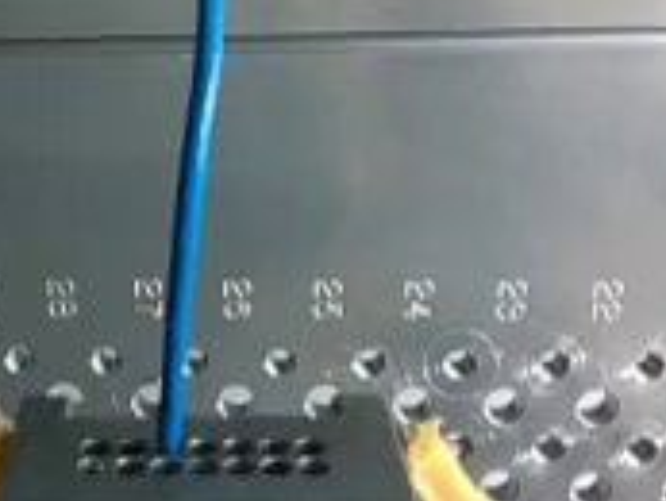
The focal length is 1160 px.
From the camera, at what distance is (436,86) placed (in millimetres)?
248

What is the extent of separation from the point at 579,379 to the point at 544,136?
55 mm

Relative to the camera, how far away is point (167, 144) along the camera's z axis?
0.815 feet

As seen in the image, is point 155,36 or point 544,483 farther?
point 544,483

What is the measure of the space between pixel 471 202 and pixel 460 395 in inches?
1.73

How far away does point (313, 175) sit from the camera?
252mm

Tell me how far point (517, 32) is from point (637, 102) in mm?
29

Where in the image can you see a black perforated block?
[209,479]

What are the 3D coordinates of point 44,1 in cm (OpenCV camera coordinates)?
(-6.0, -5.2, 24.0)

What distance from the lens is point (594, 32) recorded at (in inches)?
9.75

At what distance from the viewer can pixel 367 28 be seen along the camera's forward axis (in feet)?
0.803

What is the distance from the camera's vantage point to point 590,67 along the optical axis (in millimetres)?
249

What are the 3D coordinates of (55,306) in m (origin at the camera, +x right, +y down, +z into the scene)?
(-0.062, 0.012, 0.256)

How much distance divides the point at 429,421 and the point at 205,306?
0.188ft

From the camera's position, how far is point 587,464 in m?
0.271

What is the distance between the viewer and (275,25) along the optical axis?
244mm
